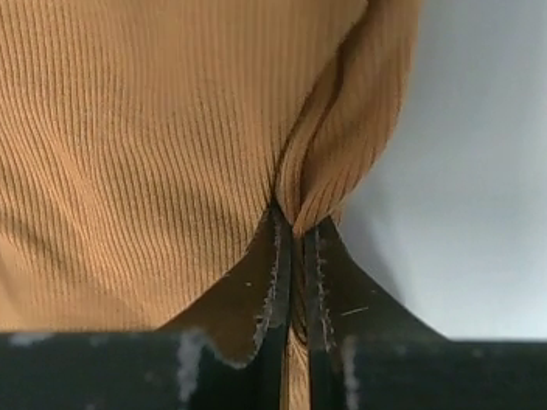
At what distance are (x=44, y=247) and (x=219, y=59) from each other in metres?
0.087

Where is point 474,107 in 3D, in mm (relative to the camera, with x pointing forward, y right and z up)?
(144, 49, 24)

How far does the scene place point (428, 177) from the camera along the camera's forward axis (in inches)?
6.22

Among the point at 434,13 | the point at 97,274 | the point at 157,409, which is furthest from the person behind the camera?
the point at 97,274

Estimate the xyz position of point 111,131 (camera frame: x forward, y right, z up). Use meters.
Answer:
(0.166, -0.045, 0.021)

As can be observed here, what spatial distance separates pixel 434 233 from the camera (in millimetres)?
166

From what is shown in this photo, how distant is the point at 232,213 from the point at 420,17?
72 millimetres

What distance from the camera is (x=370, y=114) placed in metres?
0.150

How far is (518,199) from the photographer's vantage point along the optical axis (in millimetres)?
151

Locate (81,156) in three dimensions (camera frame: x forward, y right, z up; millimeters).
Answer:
(170, -54, 14)

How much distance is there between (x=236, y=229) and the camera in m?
0.168

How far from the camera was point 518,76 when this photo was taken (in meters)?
0.136

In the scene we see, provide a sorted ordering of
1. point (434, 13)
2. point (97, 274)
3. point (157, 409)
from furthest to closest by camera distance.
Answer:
point (97, 274), point (434, 13), point (157, 409)

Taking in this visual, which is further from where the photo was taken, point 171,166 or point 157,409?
point 171,166

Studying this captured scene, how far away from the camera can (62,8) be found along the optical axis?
156 millimetres

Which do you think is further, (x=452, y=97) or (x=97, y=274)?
(x=97, y=274)

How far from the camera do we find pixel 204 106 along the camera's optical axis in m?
0.155

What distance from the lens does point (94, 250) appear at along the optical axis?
185 millimetres

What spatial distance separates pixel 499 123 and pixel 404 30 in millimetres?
33

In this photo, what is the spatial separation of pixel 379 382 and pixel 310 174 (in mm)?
123

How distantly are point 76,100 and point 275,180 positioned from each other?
6.0 centimetres

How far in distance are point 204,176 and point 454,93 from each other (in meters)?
0.069

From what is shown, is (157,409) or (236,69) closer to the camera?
(157,409)
